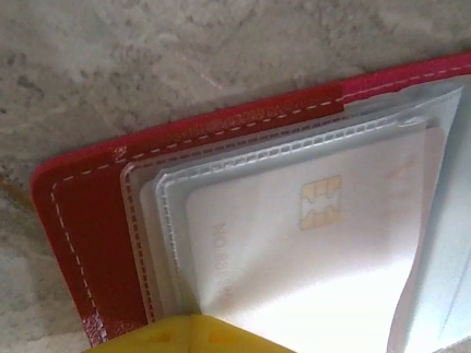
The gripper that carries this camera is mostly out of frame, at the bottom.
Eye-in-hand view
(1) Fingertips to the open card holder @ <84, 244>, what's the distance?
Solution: 1.3 inches
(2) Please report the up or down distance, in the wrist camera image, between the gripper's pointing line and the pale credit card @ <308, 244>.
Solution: up 0.8 inches
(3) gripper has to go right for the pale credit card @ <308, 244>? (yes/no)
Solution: yes
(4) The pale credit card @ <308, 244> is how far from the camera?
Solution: 3.5 inches
